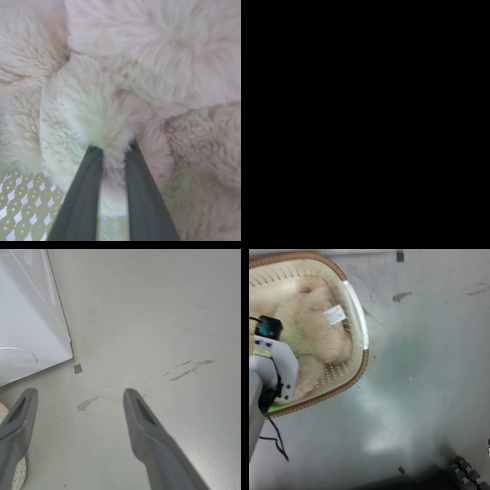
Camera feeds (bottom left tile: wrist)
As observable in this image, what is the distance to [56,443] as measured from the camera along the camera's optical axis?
1.257 ft

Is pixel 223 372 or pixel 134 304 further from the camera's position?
pixel 134 304

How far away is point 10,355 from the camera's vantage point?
34.2cm

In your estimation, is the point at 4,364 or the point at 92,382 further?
the point at 92,382

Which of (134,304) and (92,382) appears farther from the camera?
(134,304)

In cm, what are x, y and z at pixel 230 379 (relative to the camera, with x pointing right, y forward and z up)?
(17.4, 39.3, -1.7)

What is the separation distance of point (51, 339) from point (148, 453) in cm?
30.3

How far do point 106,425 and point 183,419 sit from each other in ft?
0.42

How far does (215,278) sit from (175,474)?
0.49 m

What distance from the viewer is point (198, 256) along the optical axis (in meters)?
0.51

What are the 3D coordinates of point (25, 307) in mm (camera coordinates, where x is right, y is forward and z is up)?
(-125, 273, 84)

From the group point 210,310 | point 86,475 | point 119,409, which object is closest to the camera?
point 86,475

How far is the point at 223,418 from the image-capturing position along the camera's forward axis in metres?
0.37

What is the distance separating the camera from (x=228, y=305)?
451 millimetres

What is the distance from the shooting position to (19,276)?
25.5cm

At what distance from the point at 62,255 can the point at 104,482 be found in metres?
0.59

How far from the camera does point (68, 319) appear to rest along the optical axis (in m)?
0.51

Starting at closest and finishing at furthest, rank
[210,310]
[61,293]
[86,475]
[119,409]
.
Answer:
[86,475] < [119,409] < [210,310] < [61,293]

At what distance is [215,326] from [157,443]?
0.40m

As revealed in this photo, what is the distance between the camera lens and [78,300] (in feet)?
1.73

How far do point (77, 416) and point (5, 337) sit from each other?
193 mm

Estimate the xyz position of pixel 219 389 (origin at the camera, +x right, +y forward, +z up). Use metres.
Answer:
(0.156, 0.388, -0.033)

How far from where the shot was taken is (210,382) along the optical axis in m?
0.40
